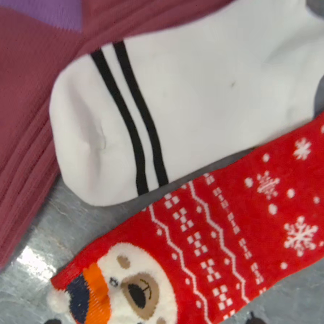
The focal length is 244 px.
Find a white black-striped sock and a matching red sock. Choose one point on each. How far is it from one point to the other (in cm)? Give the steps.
White black-striped sock: pixel (173, 106), depth ≈ 14.9 cm
Matching red sock: pixel (249, 222), depth ≈ 15.3 cm
Difference in the image plane ≈ 8.2 cm
Depth difference = 15.3 - 14.9 = 0.4 cm
Straight-line distance = √(difference in the image plane² + depth difference²) = √(8.2² + 0.4²) = 8.2 cm
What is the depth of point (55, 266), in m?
0.15
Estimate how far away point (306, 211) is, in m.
0.16
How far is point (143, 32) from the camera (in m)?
0.14
